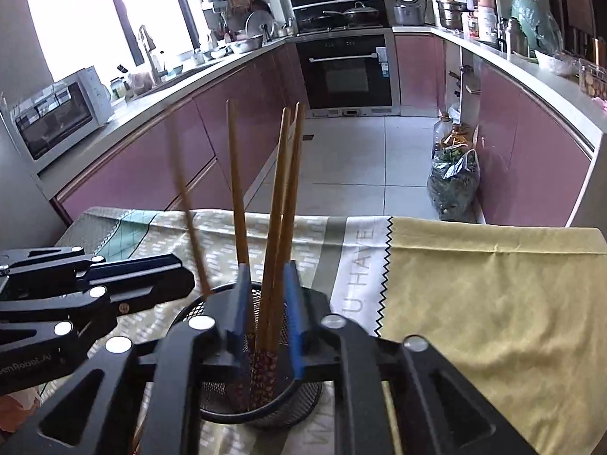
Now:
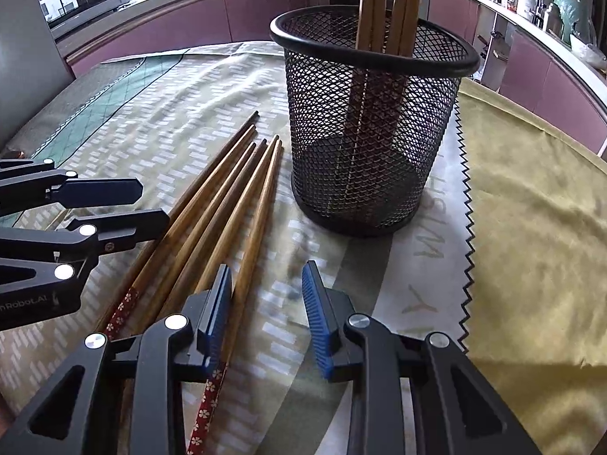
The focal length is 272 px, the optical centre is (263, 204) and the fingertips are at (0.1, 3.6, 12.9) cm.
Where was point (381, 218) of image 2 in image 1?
[285, 418]
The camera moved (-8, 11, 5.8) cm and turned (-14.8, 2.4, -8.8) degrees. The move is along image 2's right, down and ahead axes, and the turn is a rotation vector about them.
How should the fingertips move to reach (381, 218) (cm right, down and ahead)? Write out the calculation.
Same point in image 1: (285, 418)
Lens distortion: too large to triangulate
Estimated depth ≈ 12.7 cm
Right of the camera ≈ 5.9 cm
Down from the camera ≈ 0.7 cm
Offset = (right, down, depth) − fingertips = (5.9, 0.7, 12.7) − (0.1, 3.6, 12.9) = (5.8, -2.9, -0.2) cm
Between the fingers? no
